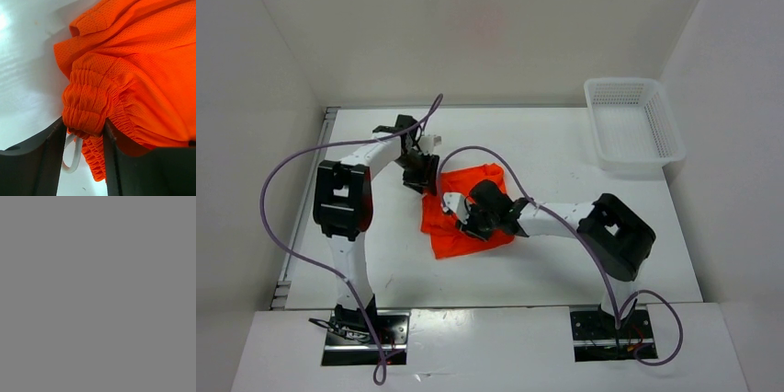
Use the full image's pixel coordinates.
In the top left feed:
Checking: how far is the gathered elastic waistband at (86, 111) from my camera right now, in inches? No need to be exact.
5 inches

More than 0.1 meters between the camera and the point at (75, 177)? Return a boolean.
True

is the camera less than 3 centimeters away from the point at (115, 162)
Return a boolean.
False

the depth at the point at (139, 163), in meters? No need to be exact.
0.04 meters

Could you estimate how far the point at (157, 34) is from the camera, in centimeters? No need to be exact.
14 centimeters

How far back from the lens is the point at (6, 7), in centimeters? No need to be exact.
11 centimeters

